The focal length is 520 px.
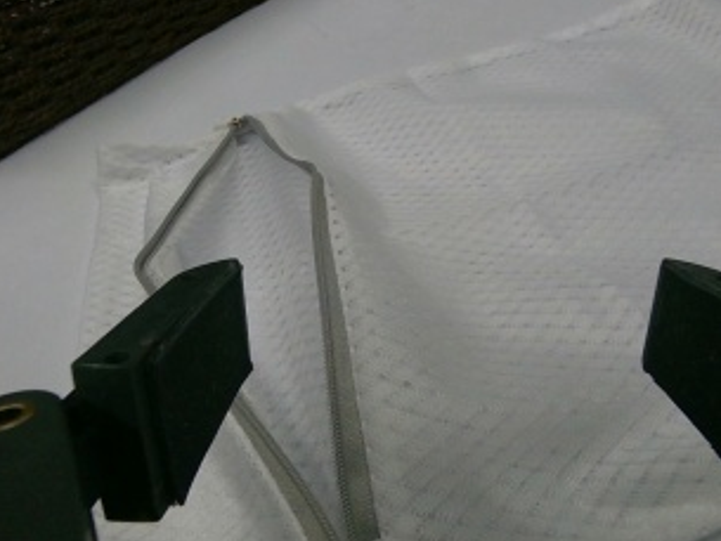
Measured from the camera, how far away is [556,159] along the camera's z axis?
0.782ft

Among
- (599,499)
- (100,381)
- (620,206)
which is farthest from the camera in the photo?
(620,206)

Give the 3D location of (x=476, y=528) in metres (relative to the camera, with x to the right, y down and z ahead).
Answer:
(0.031, 0.069, 0.135)

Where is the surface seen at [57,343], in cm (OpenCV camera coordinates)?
(-12.5, 3.0, 22.3)

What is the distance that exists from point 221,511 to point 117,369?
0.373 ft

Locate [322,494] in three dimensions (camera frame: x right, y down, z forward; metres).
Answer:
(-0.011, 0.066, 0.152)

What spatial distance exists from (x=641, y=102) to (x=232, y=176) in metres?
0.216

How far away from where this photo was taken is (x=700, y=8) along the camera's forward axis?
305mm

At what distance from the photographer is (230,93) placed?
0.343 meters

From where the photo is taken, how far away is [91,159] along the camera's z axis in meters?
0.316

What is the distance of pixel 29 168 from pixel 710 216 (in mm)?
364

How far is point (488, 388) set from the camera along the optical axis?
16.3cm

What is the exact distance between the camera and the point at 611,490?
14.0 cm

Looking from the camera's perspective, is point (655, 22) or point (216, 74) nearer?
point (655, 22)

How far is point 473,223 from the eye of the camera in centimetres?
22.0

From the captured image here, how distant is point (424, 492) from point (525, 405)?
4.5 cm

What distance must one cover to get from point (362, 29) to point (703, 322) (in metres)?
0.354

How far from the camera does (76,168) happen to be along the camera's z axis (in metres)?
0.312

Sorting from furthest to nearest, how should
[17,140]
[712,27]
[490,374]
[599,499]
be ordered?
1. [17,140]
2. [712,27]
3. [490,374]
4. [599,499]

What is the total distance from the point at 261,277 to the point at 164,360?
151 millimetres

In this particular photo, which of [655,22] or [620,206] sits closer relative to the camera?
[620,206]

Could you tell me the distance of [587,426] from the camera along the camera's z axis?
15.3 centimetres

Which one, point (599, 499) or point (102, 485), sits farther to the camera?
point (599, 499)
